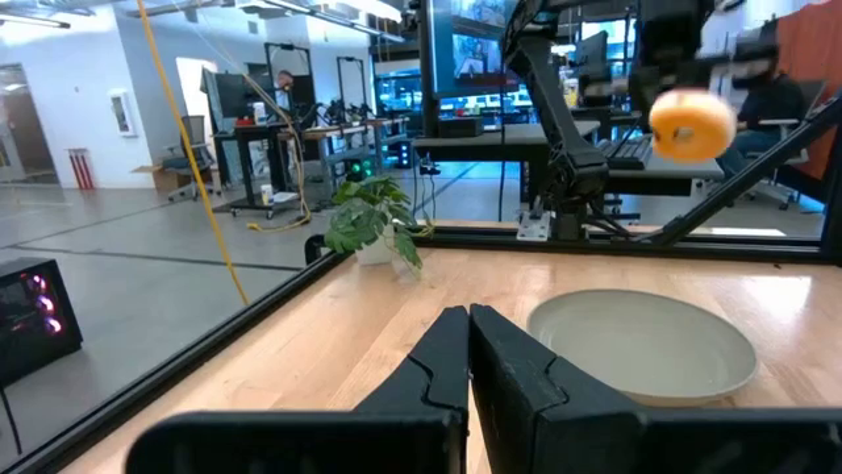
Depth reading at the white plate near x=655, y=346 in metres? -> around 0.434 meters
how far left right up down to get on the white plate near x=655, y=346
Give it in metres. -> right 0.226 meters / down 0.195 meters
